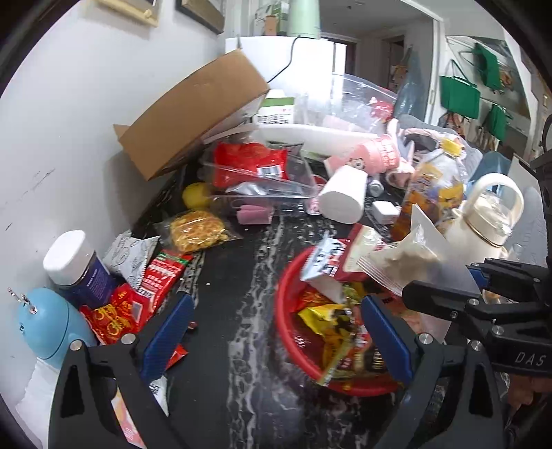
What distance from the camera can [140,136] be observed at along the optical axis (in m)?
0.240

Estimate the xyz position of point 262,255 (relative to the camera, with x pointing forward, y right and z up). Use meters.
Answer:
(0.308, -0.018, -0.031)

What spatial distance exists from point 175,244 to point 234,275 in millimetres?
103

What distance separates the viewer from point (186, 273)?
27.6 centimetres

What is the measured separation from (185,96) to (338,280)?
299 millimetres

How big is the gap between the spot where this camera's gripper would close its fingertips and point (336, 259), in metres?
0.090

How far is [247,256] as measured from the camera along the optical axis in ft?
1.005

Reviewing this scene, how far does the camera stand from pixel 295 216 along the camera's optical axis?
38.2 cm

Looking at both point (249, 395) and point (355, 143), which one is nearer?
point (249, 395)

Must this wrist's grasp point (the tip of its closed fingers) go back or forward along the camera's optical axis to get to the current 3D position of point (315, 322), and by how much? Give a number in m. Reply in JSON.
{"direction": "forward", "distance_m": 0.044}

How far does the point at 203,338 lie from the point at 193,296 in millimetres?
61

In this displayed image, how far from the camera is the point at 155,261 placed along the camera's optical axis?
27.3 centimetres

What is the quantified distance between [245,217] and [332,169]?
0.235 metres

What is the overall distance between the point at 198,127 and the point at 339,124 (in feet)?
1.253

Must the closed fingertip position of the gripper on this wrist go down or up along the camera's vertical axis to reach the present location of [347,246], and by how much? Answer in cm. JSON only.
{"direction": "up", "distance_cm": 2.2}

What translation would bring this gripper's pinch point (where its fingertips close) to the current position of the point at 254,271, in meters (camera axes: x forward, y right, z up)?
(0.153, -0.027, -0.017)

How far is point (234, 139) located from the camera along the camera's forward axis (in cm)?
38.8

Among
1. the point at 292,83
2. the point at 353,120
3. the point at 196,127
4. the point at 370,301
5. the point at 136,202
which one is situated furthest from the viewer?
the point at 292,83

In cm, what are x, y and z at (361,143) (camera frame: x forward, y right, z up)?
(42.7, 19.9, 20.6)

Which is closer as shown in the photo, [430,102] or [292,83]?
[292,83]

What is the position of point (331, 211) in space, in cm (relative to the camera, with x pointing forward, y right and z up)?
(36.6, 10.0, 4.0)

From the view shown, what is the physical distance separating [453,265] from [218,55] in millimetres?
1137

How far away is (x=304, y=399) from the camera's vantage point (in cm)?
15.8

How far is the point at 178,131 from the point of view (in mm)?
252

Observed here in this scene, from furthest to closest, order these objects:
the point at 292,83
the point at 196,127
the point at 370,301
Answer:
the point at 292,83 > the point at 196,127 > the point at 370,301

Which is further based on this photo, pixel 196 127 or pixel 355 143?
pixel 355 143

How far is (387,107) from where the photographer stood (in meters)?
0.418
